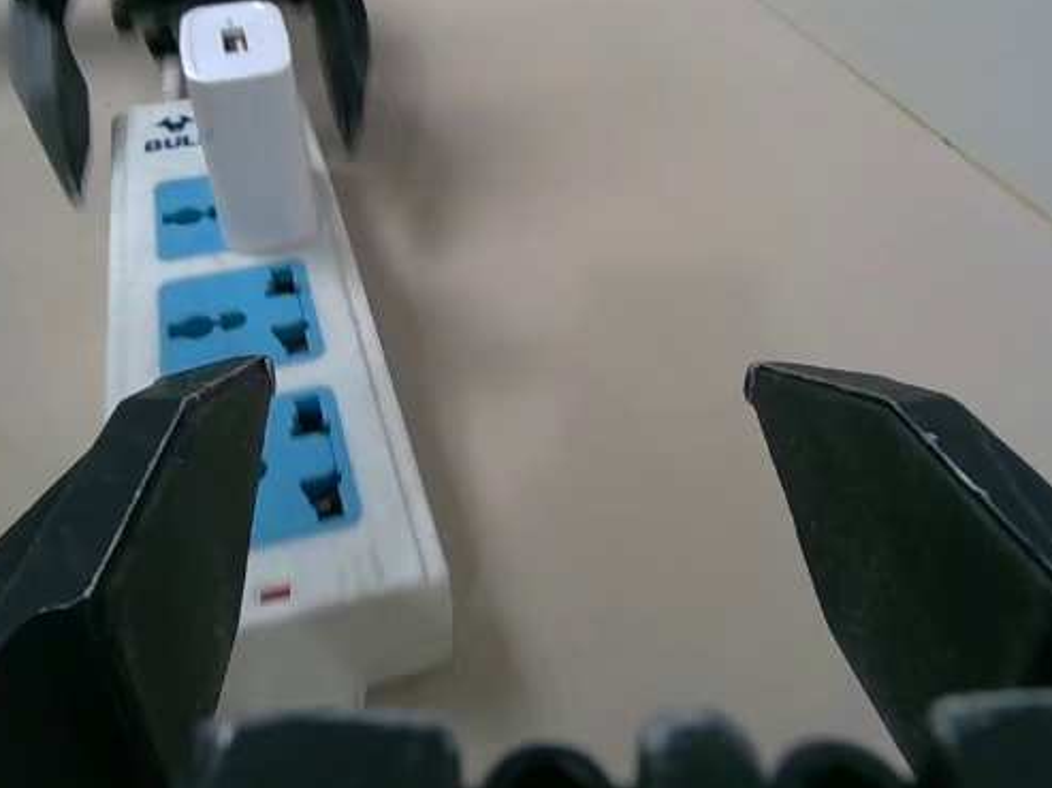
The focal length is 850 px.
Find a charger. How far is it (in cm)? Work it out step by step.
Pixel: (252, 129)
Endpoints: (224, 3), (279, 251)
Size in the image = sqrt((279 - 224)^2 + (251 - 3)^2) = 254 px
Actual size: about 5.8 cm
Distance from the camera = focal length * actual size / size in the image = 850 * 5.8 / 254 = 19.4 cm
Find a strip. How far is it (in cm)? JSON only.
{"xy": [284, 451], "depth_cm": 15.7}
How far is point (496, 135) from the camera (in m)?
0.29
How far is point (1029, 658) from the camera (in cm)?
6.0
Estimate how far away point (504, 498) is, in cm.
18.5
